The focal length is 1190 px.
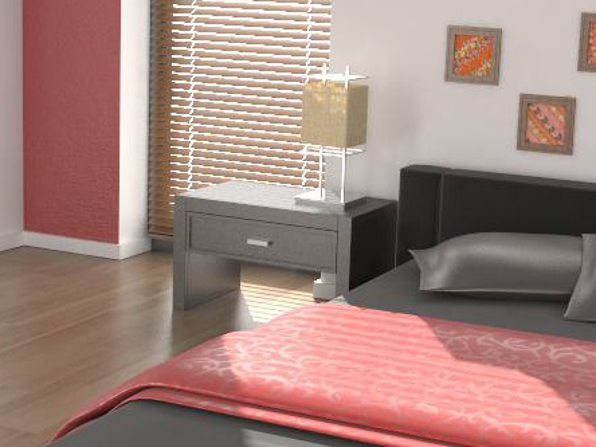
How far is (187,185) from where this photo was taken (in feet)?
16.9

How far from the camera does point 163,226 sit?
17.3 feet

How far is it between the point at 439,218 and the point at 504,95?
49cm

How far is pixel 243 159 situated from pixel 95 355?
139 centimetres

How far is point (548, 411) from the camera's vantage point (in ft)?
7.86

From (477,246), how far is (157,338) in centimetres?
117

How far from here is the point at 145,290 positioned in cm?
465

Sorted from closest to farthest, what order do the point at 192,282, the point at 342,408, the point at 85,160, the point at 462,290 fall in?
1. the point at 342,408
2. the point at 462,290
3. the point at 192,282
4. the point at 85,160

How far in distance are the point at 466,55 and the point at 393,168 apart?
0.51m

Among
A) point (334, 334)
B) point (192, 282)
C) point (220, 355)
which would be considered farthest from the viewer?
point (192, 282)

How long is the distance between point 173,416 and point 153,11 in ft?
9.57

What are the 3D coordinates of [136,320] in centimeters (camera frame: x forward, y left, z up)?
(426, 56, -34)

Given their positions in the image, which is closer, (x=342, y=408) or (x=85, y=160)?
(x=342, y=408)

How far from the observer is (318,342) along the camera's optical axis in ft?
9.29

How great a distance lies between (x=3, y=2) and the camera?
16.6 feet

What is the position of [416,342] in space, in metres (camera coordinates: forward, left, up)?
(2.92, -0.29, -0.29)

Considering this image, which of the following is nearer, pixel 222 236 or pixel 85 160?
pixel 222 236

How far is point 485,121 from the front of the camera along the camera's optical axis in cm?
419

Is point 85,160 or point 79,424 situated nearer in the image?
point 79,424

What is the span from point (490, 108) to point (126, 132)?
5.48ft

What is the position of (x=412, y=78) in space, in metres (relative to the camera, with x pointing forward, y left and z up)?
(4.30, -0.42, 0.53)

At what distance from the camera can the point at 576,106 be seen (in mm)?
4028

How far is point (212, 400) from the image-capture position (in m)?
2.51
